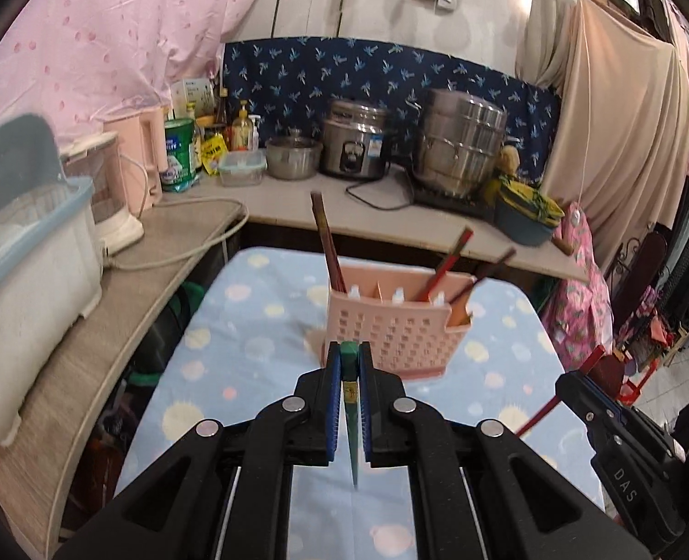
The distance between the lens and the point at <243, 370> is 366 mm.
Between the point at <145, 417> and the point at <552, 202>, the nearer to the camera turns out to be the point at <145, 417>.
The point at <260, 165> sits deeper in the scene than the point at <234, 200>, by 118 mm.
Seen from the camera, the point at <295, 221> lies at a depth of 647 mm.
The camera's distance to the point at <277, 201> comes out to 715 mm.
